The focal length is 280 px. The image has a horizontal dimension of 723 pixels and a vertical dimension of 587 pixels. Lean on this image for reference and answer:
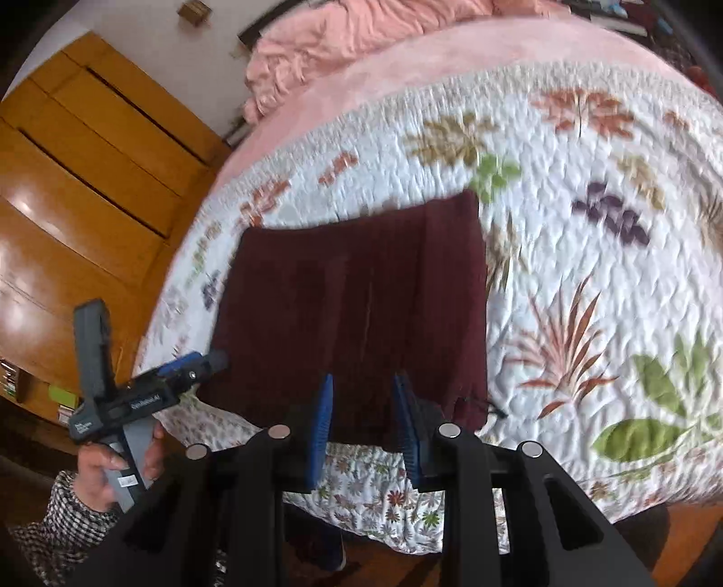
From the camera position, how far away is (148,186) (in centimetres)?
137.4

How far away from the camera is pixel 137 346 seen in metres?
1.29

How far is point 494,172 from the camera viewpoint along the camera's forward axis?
0.25 meters

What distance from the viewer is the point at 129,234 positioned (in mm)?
1269

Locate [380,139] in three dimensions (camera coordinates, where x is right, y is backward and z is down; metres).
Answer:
(0.030, -0.384, -0.269)

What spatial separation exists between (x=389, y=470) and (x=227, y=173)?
3.503 feet

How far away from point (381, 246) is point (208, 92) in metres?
2.46

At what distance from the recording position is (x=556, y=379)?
15.6 centimetres

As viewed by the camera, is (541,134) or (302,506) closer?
(302,506)

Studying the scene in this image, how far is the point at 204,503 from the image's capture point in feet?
0.16

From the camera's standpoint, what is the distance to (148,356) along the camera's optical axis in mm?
563

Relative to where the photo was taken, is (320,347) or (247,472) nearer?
(247,472)

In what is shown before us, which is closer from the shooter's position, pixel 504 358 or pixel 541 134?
pixel 504 358

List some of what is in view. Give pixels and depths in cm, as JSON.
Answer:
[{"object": "small dark drawstring", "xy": [496, 411], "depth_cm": 17.0}]

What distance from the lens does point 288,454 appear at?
0.07m

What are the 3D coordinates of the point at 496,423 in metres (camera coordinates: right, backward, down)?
(0.095, -0.166, 0.081)

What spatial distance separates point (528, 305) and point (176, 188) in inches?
87.63

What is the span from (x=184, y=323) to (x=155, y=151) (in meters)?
1.89
